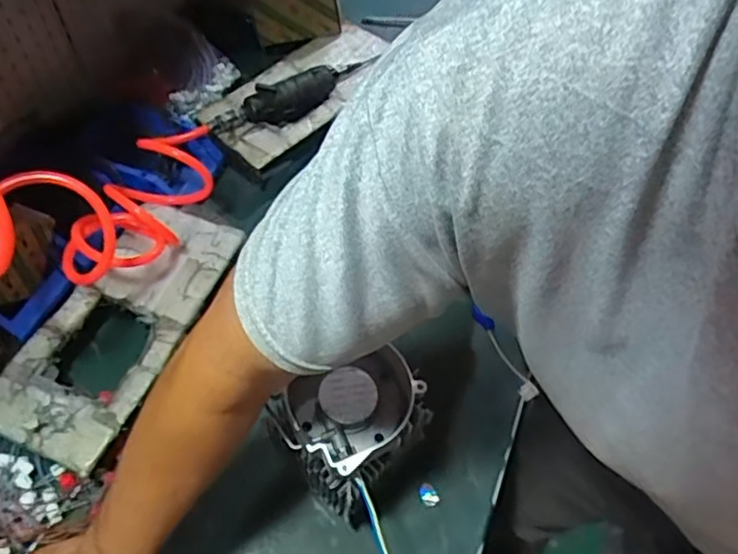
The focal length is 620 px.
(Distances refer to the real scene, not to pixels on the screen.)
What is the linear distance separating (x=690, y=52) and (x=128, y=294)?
0.67 meters

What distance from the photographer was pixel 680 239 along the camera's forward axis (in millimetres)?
229

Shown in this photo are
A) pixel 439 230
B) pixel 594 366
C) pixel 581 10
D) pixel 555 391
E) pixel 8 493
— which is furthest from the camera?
pixel 8 493

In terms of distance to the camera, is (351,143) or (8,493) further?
(8,493)

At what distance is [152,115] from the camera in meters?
0.86

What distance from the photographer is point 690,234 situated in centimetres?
22.5

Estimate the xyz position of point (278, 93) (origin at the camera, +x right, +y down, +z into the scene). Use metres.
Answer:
(-0.131, -0.266, 0.894)

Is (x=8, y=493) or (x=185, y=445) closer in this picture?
(x=185, y=445)

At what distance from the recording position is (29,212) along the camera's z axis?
2.443ft

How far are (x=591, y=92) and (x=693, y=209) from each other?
57 millimetres

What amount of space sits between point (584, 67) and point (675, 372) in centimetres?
15.5

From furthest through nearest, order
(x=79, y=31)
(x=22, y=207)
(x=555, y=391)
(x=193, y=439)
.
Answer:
(x=79, y=31), (x=22, y=207), (x=193, y=439), (x=555, y=391)

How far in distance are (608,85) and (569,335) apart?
5.26 inches

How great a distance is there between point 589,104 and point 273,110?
2.474 ft

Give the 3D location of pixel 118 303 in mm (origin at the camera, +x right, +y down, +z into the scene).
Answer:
(-302, 32, 732)

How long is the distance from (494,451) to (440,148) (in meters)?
0.57

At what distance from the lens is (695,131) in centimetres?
19.9

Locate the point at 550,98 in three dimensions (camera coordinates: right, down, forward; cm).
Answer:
(5.8, -5.7, 20.0)

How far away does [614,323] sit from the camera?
0.28 meters

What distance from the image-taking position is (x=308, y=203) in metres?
0.30

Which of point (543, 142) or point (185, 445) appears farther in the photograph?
point (185, 445)

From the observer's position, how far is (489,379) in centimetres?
73.6

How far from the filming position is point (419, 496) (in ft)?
2.27
